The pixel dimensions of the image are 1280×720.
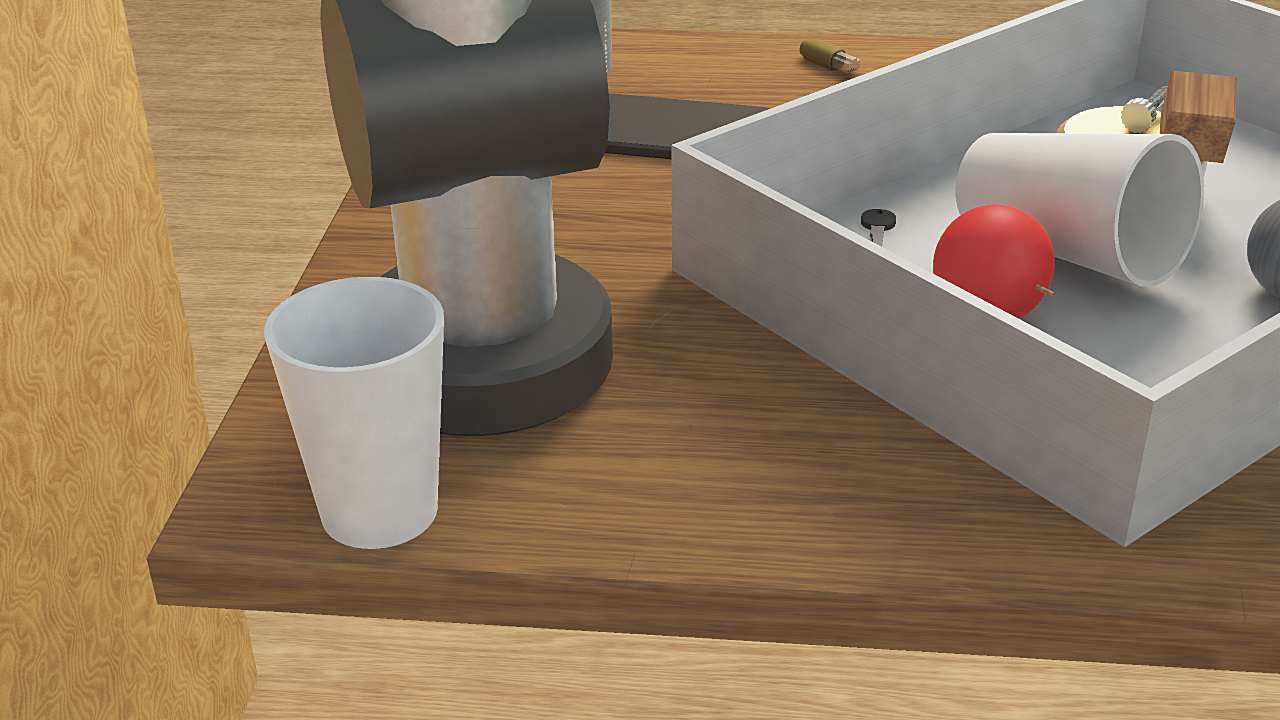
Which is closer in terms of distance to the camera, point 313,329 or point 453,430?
point 313,329

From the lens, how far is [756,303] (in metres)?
0.817

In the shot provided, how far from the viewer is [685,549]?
2.210 feet

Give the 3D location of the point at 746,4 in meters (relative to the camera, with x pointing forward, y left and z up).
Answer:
(3.095, -0.207, 0.690)

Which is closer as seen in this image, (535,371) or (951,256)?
(535,371)

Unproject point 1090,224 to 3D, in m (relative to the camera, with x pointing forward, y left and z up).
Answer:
(0.794, -0.224, 0.067)

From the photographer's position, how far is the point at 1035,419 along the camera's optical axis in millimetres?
686

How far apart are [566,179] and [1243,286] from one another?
38.8 cm

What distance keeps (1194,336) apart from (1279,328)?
12.7 centimetres

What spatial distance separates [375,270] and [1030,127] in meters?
0.424

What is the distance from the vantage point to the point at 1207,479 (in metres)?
0.694

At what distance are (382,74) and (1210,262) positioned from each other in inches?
18.42

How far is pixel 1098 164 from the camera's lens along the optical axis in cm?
79.5

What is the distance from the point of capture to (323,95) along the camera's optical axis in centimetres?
276.4

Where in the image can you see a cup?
[366,408]

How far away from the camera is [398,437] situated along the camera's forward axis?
64.2 cm

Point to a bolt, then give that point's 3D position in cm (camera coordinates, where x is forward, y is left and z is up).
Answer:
(1142, 112), at (90.6, -28.6, 14.1)

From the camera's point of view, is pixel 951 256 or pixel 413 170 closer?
pixel 413 170

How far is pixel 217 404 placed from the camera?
1.988 meters
